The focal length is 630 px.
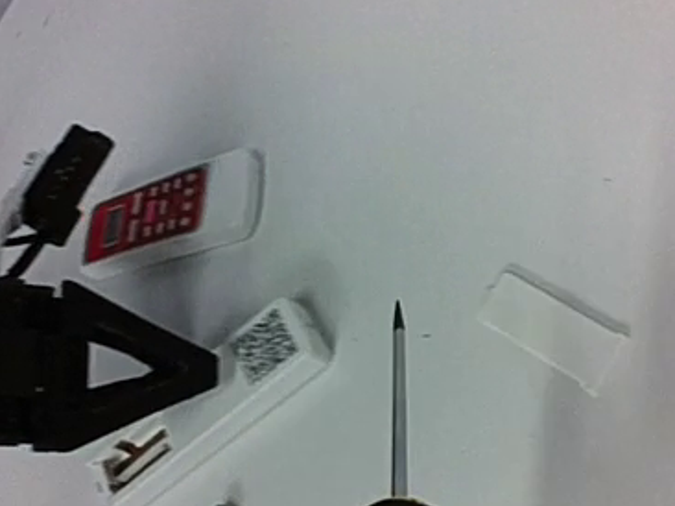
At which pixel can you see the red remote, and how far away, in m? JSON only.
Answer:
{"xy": [168, 209], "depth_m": 0.362}

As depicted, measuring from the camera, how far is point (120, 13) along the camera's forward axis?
0.538 meters

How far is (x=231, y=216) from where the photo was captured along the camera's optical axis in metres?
0.336

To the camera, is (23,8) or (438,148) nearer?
(438,148)

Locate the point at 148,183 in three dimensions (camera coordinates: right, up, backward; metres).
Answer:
(-0.126, 0.047, -0.409)

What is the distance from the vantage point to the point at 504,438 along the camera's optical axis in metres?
0.240

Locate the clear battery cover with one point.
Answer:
[554,331]

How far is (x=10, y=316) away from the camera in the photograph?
22.3 centimetres

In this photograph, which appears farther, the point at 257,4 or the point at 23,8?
the point at 23,8

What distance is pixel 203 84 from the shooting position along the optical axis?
16.69 inches

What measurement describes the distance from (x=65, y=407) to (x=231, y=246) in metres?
0.142

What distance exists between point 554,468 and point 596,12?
23.1cm

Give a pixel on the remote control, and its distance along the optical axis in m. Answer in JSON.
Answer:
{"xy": [207, 403], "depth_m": 0.291}

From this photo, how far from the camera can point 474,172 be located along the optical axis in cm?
29.6

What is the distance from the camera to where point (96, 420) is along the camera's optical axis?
245 mm

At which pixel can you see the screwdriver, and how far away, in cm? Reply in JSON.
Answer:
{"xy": [395, 421], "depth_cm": 26.2}

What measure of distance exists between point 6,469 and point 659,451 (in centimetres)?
39.5

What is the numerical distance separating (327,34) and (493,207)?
0.174 m

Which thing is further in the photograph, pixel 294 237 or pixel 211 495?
pixel 294 237

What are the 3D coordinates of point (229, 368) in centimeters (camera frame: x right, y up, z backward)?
(-5.1, -5.4, -29.3)

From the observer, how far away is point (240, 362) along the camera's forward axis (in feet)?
0.953
